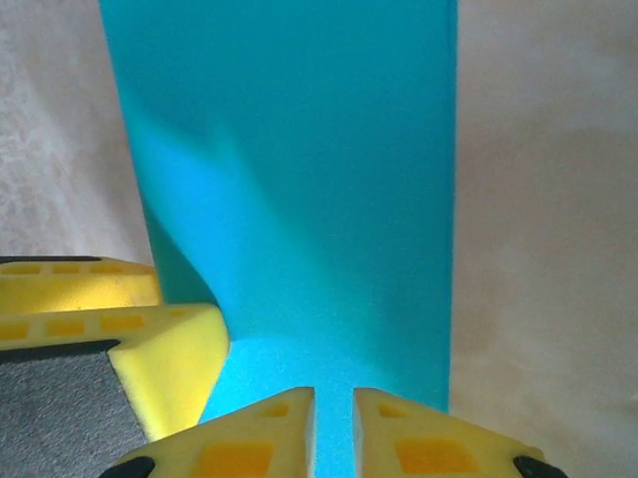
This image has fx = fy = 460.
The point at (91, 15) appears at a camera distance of 15.0 cm.
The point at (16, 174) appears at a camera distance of 29.5 cm.
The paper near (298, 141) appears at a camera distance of 9.6 cm.
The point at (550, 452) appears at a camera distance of 7.5 cm.
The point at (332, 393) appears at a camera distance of 11.3 cm.
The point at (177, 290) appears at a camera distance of 13.9 cm.
